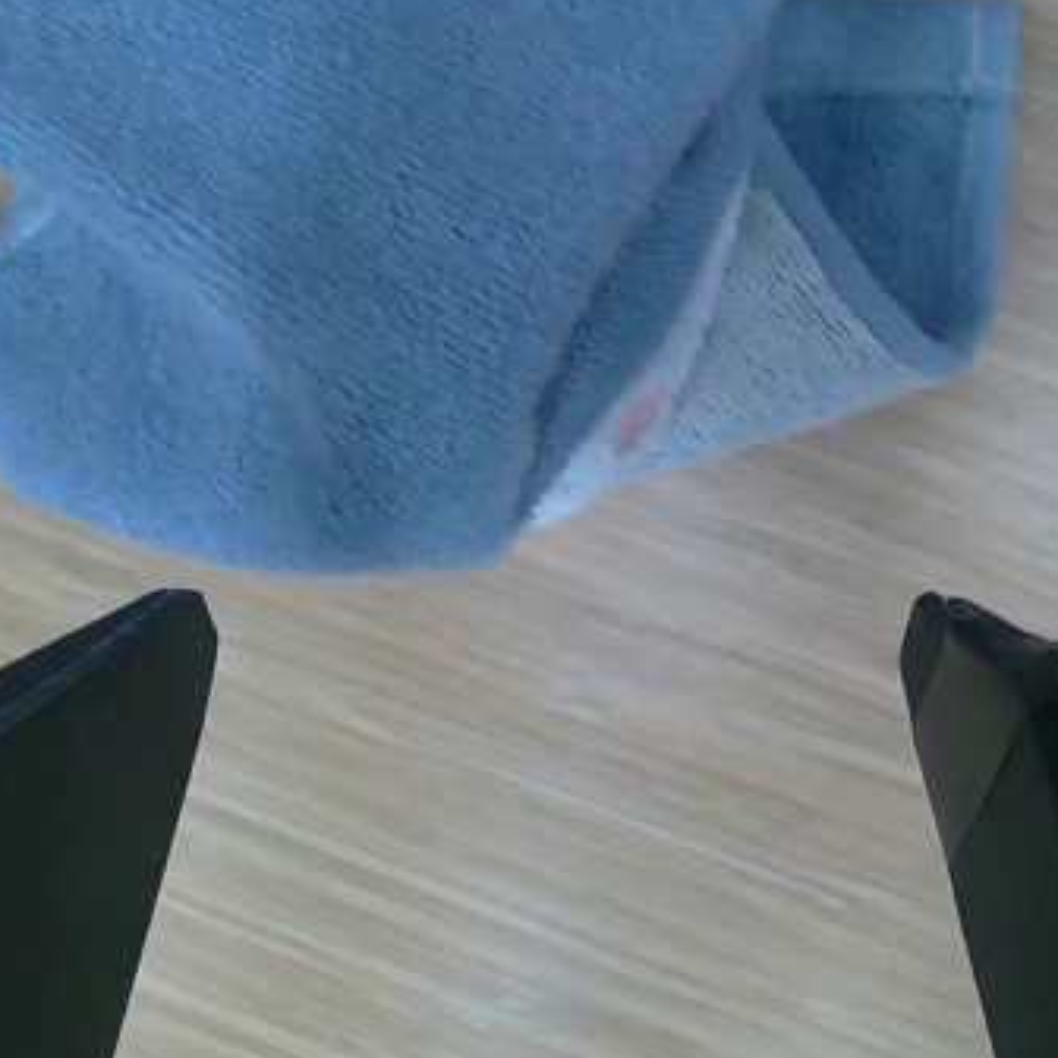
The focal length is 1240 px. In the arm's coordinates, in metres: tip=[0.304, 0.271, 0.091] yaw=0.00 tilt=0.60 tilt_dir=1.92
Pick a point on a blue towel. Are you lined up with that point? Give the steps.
Blue towel: pixel (517, 83)
Where the gripper would land if it went straight down: (643, 463)
Gap right in the image ≈ -0.013 m
Gap up in the image ≈ 0.061 m
Image right, in the arm's axes = (cos(yaw), sin(yaw)) = (cos(0.00), sin(0.00)) = (1.000, 0.000)
Image up, in the arm's axes = (-sin(yaw), cos(yaw)) = (0.000, 1.000)
Move = gap right × image right + gap up × image up = -0.013 × (1.000, 0.000) + 0.061 × (0.000, 1.000) = (-0.013, 0.061) m
New position = tip + move = (0.304, 0.271) + (-0.013, 0.061) = (0.291, 0.332) m
Distance to move = √((-0.013)² + 0.061²) = 0.062 m
Lined up (within 0.02 m)? 0.062 ≥ 0.02, so no
